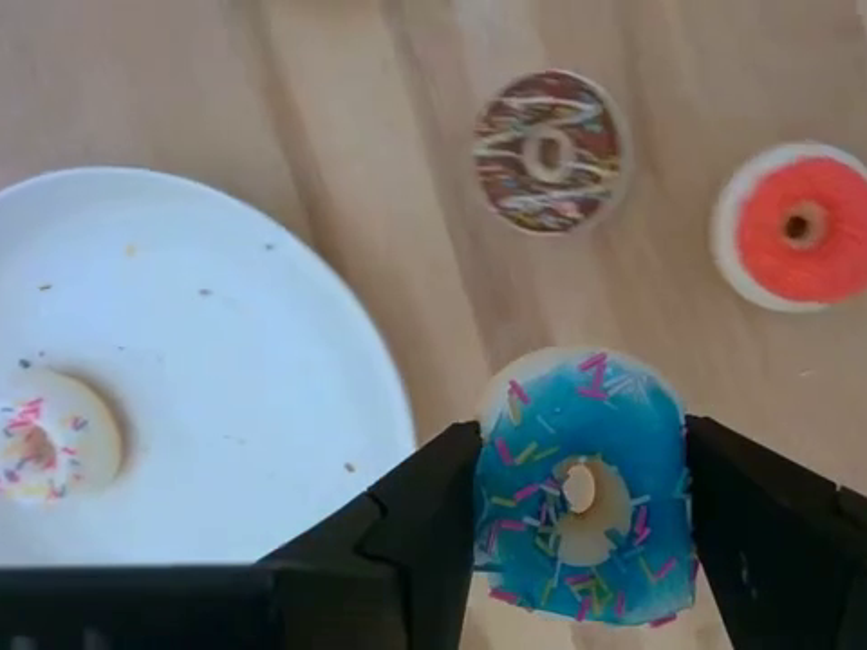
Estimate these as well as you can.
Would a robot that believes the small red donut at pixel [802, 228] is further right than the small brown donut at pixel [550, 148] in this view be mistaken? no
In a right-to-left scan of the image, is the small white-pink donut at pixel [44, 436] met after or before the midpoint? after
If a marble started at the small red donut at pixel [802, 228] and rolled straight toward the right edge of the photo, would it cross the photo's centre line? no
If this photo were mirrored left-to-right, would the small brown donut at pixel [550, 148] then appear to the right of the small white-pink donut at pixel [44, 436]? no
Does dragging the small blue sprinkled donut at pixel [575, 425] rightward take it away from the middle of the image? yes
Would a student be correct in claiming the camera is closer to the small red donut at pixel [802, 228] than to the small blue sprinkled donut at pixel [575, 425]? no
